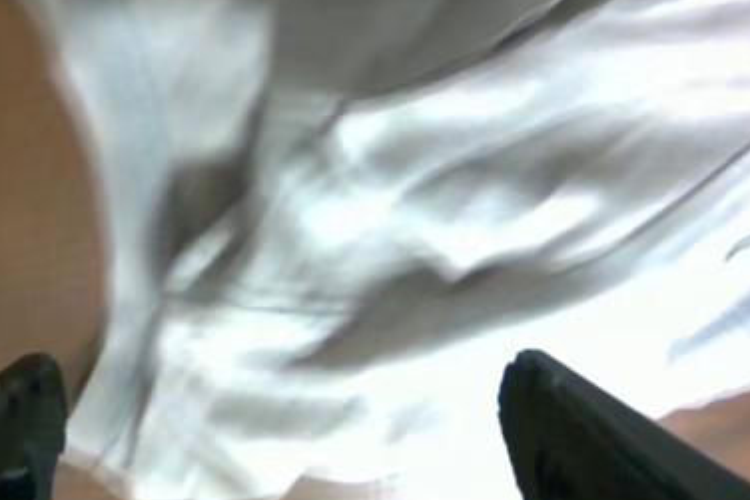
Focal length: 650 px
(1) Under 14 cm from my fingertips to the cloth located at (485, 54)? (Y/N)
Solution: Y.
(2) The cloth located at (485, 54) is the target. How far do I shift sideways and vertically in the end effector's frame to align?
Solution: Right: 4.8 cm; up: 2.7 cm.
